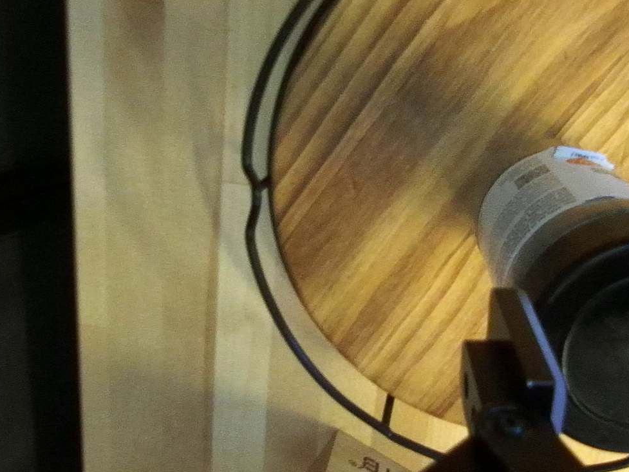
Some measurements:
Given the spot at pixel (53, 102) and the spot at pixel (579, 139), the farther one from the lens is the spot at pixel (53, 102).
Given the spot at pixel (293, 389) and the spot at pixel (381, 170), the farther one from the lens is the spot at pixel (293, 389).
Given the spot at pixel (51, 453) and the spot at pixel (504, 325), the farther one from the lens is the spot at pixel (51, 453).
